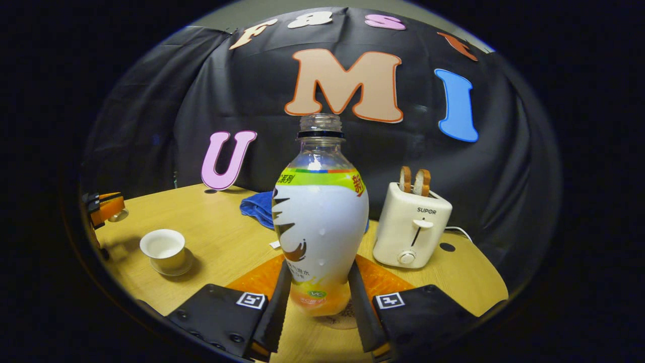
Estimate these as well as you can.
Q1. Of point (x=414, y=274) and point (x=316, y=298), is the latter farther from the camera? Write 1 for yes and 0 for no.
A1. 0

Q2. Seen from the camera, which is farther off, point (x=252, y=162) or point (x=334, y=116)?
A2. point (x=252, y=162)

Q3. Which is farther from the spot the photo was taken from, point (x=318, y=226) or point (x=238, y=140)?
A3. point (x=238, y=140)

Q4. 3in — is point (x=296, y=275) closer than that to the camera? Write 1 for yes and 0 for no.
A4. 0

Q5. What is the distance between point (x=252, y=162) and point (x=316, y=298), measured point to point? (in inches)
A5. 26.2in

